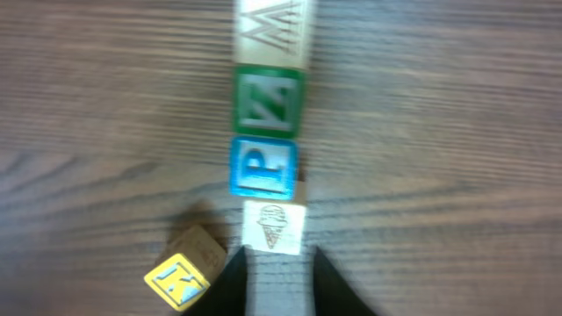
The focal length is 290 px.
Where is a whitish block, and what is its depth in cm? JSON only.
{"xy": [274, 21], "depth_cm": 11.3}
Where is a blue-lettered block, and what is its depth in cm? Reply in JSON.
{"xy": [264, 157], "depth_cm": 13.0}
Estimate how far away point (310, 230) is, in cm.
17.4
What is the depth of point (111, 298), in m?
0.202
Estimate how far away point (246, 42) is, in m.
0.116
